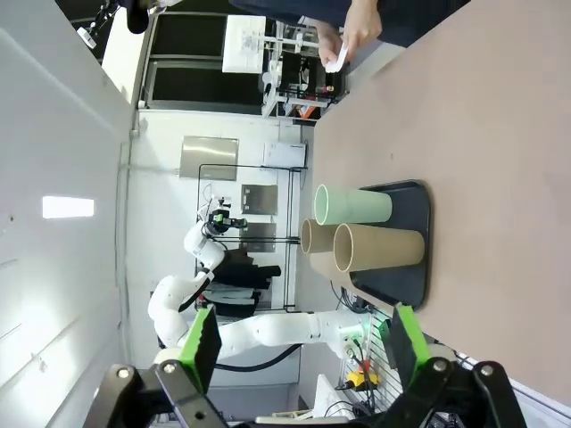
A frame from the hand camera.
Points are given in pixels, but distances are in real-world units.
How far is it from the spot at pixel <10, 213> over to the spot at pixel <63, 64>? 1.39 m.
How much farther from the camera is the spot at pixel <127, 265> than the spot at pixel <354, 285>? 3.51 m.
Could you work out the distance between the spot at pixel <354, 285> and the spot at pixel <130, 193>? 4.32 m.
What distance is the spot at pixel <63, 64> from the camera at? 2.05 m.
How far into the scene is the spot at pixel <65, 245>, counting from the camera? 2.53 m.
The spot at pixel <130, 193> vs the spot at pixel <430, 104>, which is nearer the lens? The spot at pixel <430, 104>.
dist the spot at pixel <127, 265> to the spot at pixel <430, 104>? 4.70 m.
